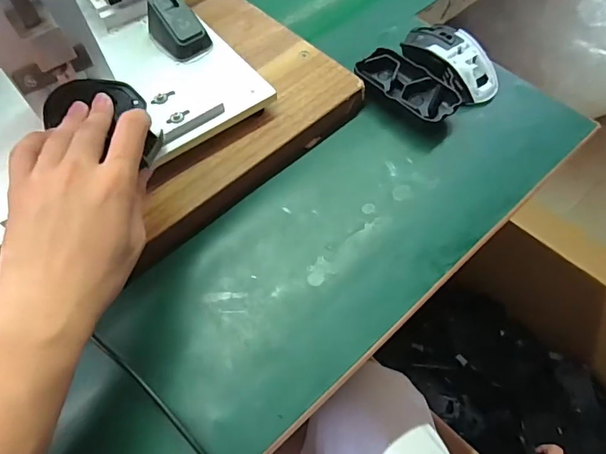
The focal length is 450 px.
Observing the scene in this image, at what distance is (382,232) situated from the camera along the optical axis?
0.401 metres

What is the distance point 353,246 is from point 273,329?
3.92 inches

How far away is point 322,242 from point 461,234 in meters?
0.124

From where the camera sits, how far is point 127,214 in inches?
11.31

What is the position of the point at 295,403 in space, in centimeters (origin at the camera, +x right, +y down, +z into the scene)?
(-0.5, 13.1, 33.3)

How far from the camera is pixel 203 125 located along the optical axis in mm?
407

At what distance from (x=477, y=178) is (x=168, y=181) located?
0.946 ft

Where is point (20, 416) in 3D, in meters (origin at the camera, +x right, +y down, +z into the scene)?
(-0.148, 0.100, 0.234)

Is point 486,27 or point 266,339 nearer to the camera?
point 266,339

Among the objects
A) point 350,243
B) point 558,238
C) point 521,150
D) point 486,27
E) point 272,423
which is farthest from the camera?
point 486,27

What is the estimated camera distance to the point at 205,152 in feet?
1.369

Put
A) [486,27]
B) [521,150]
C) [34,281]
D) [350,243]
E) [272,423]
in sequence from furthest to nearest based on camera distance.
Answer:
[486,27]
[521,150]
[350,243]
[272,423]
[34,281]

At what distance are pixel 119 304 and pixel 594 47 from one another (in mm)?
969

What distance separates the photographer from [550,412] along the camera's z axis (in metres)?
0.789

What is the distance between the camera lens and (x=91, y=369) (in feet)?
1.230

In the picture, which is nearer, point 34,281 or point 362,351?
point 34,281

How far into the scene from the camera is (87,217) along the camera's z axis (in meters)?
0.271

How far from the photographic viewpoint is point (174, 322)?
0.369 meters

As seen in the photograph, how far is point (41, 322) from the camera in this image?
0.246 metres

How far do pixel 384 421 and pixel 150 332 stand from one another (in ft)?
0.830

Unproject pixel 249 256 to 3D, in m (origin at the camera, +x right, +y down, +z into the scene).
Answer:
(-0.047, 0.026, 0.390)

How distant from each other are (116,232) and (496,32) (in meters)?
0.998

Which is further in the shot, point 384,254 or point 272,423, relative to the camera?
point 384,254
